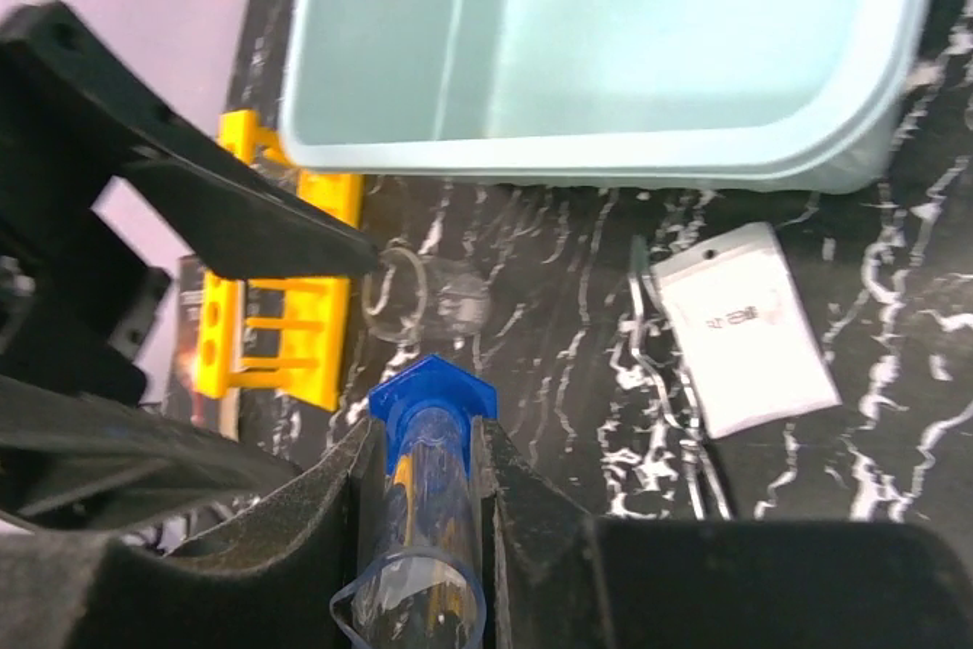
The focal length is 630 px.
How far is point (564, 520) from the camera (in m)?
0.083
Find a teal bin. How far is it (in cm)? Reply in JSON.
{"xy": [628, 93], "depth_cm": 36.2}
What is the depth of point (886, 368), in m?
0.276
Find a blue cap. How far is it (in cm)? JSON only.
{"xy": [434, 384], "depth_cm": 24.9}
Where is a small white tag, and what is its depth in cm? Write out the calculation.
Pixel: (747, 344)
Edges: (712, 240), (774, 418)
Size in pixels = sqrt((774 - 712)^2 + (418 - 240)^2) = 188 px
Real size ≈ 9.4 cm
Distance from the camera = focal length * real size / size in pixels = 630 * 9.4 / 188 = 31.5 cm
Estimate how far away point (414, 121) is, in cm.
40.3
